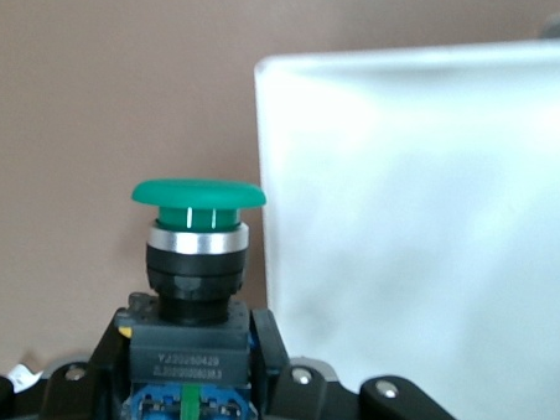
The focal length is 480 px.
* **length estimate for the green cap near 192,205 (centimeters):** 3.1
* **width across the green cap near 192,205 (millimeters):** 14
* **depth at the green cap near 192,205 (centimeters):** 13.3
